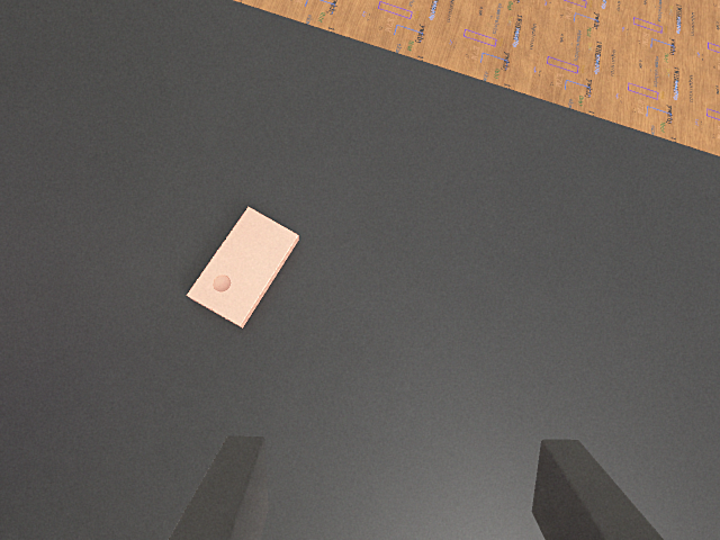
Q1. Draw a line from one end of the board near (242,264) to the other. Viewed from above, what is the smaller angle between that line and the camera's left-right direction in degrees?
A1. 61

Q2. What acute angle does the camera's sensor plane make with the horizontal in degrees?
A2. 17

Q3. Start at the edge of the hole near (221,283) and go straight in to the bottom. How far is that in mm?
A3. 3

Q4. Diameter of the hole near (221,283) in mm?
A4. 11

